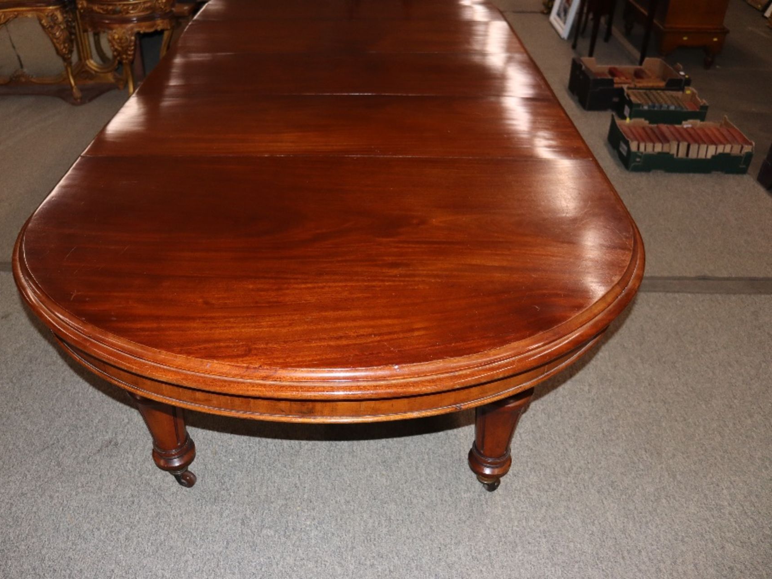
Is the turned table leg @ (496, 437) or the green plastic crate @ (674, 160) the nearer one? Pretty sure it's the turned table leg.
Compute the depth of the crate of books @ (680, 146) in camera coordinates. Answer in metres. 3.53m or so.
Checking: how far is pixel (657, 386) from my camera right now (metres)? The camera is 2.71m from pixel (657, 386).
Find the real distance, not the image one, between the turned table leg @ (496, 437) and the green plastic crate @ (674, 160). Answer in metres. Around 1.68m.
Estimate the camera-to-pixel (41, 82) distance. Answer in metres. Depth: 4.34m.
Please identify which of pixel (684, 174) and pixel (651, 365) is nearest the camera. The nearer one is pixel (651, 365).
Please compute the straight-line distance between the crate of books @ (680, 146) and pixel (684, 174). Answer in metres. Roughly 0.11m.
